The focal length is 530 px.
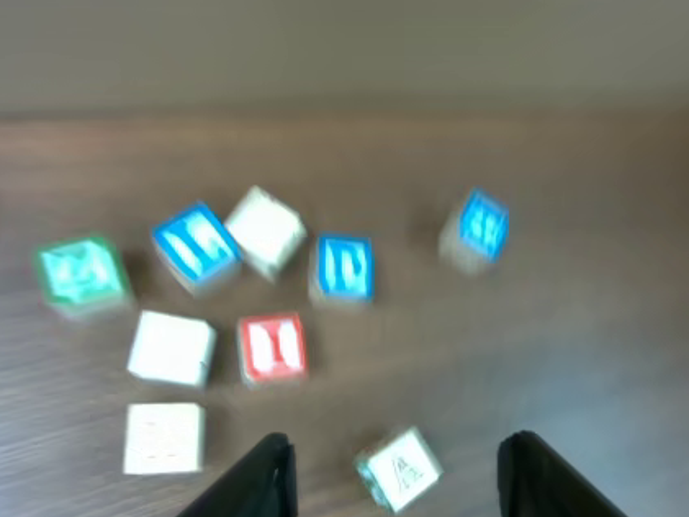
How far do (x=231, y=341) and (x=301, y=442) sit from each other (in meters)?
0.068

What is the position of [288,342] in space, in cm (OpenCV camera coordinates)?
(-2.8, 4.4, 27.9)

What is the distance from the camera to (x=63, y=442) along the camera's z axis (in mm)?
269

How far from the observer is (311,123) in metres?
0.359

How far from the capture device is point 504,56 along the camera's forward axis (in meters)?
0.349

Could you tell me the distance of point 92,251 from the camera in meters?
0.273

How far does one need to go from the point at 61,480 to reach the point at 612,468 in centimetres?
31.6

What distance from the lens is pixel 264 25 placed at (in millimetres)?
283

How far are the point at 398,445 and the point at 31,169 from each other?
248mm

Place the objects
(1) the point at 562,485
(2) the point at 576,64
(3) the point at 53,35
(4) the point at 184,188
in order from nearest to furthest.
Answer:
(1) the point at 562,485 < (3) the point at 53,35 < (4) the point at 184,188 < (2) the point at 576,64

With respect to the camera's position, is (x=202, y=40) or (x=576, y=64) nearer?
(x=202, y=40)

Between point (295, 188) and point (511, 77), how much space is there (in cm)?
17.7

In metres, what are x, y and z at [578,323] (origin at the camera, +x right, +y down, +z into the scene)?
(0.164, 0.045, 0.356)

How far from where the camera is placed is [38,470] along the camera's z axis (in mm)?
264

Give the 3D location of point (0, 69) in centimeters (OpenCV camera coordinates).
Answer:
(-16.7, -9.2, 28.1)

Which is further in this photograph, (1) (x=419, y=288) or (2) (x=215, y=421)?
(1) (x=419, y=288)

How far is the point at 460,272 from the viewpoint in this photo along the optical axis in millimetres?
347

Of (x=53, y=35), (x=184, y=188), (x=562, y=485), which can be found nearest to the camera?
(x=562, y=485)

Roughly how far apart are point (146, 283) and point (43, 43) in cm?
12.5

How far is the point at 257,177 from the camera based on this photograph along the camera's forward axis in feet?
1.109

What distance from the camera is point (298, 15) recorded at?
280 millimetres

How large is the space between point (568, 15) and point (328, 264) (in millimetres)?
214
